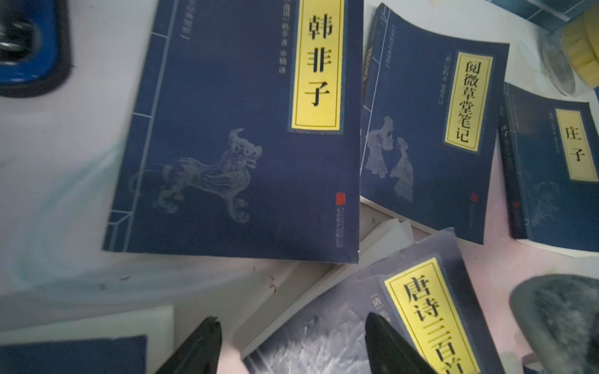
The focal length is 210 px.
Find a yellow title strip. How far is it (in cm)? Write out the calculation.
Location: (430, 320)
Edge pixels: (409, 333), (458, 314)
Size in pixels = sqrt((458 - 409)^2 + (333 - 314)^2) = 53 px
Actual size: about 3.0 cm
Distance = focal length * actual size / size in pixels = 210 * 3.0 / 53 = 11.9 cm
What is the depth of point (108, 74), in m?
0.12
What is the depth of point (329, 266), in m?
0.14
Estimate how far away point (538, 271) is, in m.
0.23
